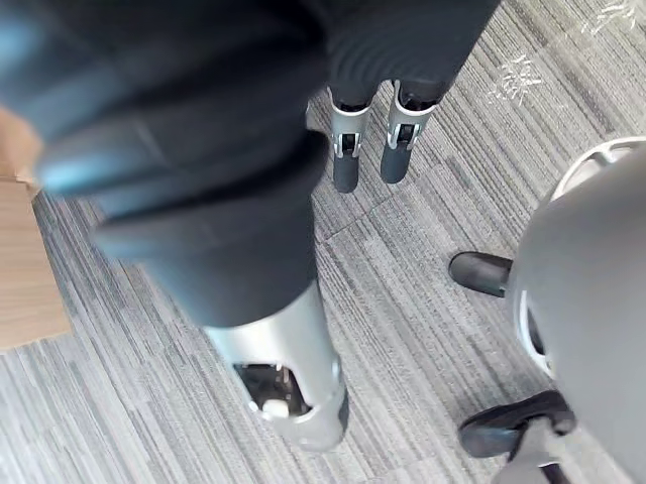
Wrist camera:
Question: How far away does pixel (33, 111) sit from the point where this was shot?
Answer: That's 39 mm.

Question: camera to pixel (437, 219) distance pls
Answer: 556 mm or so.

Question: In this picture, how far from the camera is pixel (333, 305)?
Answer: About 637 mm from the camera.

Question: How far does pixel (55, 89) lie from the point of view of this shot?
Answer: Approximately 38 mm.

Question: Would you say pixel (632, 167) or pixel (566, 75) is farther from the camera?
Answer: Pixel (566, 75) is deeper.

Question: What is the distance between pixel (566, 75) and pixel (437, 219), measured point to point?
Answer: I get 292 mm.

